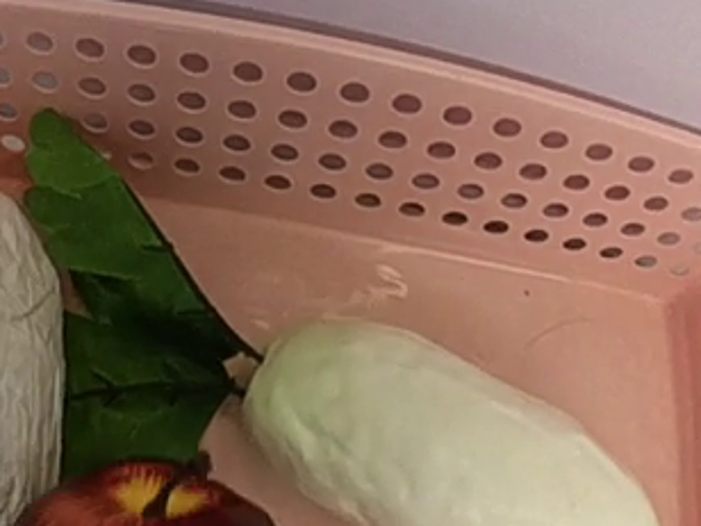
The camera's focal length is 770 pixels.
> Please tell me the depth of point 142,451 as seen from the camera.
214 mm
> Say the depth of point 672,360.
271 mm
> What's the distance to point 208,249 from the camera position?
253 mm
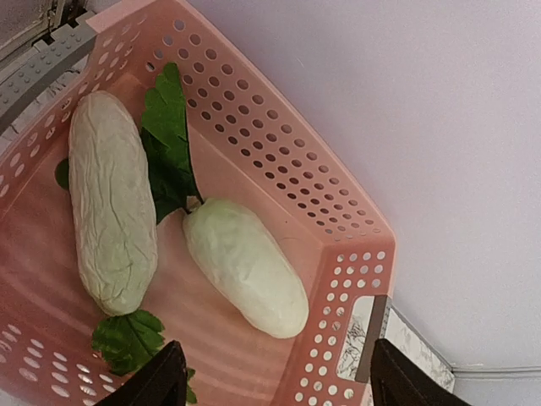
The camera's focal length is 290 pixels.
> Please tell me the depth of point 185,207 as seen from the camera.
195 mm
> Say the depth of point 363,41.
157 mm
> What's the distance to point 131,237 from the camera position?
132 mm
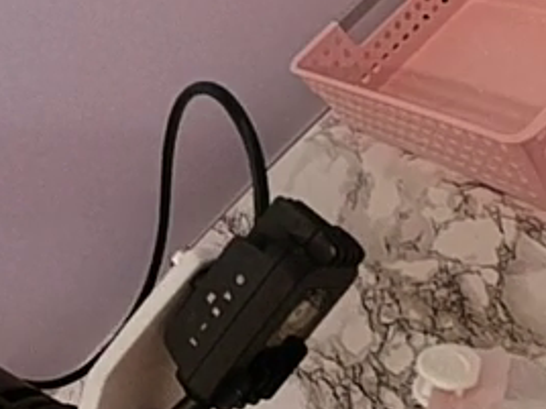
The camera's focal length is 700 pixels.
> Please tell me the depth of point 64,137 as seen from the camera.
674 mm
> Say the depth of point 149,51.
687 mm
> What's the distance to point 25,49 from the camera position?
633 mm
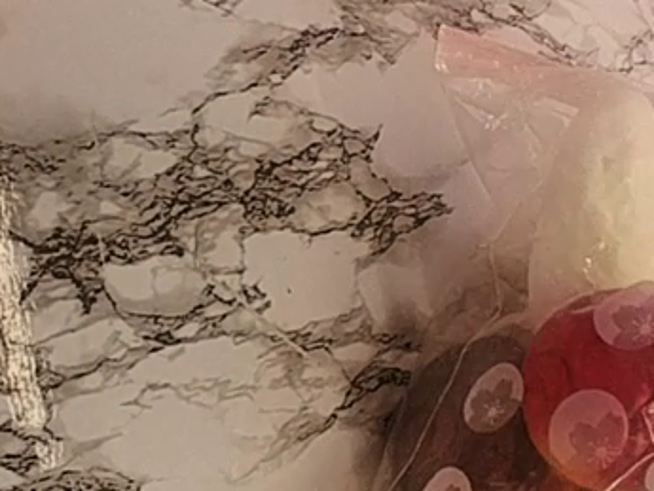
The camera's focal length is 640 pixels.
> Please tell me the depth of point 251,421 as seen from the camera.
242 mm
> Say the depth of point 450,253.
323 mm
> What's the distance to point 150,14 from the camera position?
246 mm
